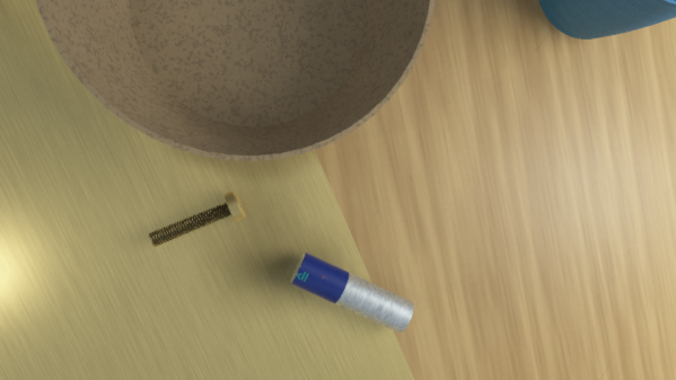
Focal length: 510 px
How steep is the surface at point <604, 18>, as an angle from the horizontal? 85°
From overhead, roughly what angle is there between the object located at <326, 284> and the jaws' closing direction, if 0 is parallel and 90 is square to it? 27°
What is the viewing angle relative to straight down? 7°
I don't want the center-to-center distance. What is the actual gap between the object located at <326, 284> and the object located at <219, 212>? 1.4 inches
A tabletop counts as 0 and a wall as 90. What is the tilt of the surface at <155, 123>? 75°
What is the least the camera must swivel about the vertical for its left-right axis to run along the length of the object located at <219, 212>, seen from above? 22°
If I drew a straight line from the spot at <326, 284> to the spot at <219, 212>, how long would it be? 2.6 inches
